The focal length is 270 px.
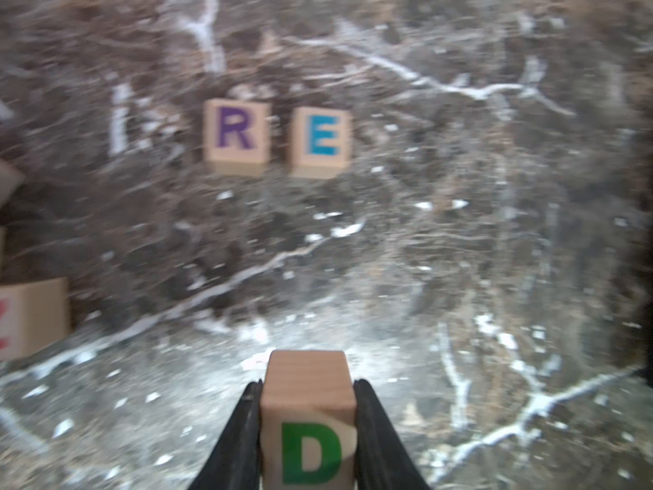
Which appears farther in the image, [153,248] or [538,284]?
[538,284]

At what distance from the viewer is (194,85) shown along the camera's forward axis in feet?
0.507

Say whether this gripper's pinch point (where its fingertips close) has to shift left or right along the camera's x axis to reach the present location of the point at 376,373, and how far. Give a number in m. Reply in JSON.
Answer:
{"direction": "right", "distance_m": 0.041}

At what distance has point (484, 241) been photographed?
21.0 cm

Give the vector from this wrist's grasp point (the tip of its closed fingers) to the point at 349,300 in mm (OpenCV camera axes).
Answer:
(23, -15, 85)

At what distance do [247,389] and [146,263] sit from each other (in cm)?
10.3

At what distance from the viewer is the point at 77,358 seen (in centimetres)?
13.8

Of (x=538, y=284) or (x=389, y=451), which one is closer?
(x=389, y=451)

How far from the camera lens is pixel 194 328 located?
15.4cm

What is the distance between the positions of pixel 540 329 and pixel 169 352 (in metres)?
0.259

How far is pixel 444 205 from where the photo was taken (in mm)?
201

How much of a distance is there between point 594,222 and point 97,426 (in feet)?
1.206

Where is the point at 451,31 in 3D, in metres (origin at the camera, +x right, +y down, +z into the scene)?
(0.089, -0.145, 0.204)

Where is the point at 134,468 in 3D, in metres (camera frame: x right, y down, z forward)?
(-0.107, 0.116, 0.145)

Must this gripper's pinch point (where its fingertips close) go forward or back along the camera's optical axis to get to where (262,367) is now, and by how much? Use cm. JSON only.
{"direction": "forward", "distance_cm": 6.9}

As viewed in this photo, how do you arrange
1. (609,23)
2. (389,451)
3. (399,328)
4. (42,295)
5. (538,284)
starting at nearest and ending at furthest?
(389,451), (42,295), (399,328), (538,284), (609,23)

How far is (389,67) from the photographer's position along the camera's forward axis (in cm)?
19.0

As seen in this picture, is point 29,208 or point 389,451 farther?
point 29,208

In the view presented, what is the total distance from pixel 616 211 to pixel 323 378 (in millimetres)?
291

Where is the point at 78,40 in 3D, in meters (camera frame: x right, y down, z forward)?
(-0.138, -0.107, 0.137)

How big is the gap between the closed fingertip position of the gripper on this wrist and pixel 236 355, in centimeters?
8.0

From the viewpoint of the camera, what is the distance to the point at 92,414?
0.140 m

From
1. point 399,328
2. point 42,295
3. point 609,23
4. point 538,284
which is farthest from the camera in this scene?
point 609,23

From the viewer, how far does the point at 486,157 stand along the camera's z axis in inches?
8.31

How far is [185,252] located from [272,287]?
0.054 metres

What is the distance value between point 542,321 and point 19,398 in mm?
335

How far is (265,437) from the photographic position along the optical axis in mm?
73
